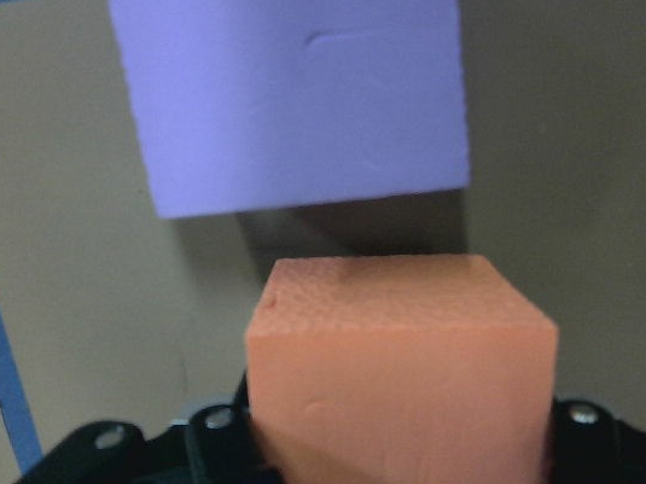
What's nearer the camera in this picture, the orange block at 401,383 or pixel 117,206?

The orange block at 401,383

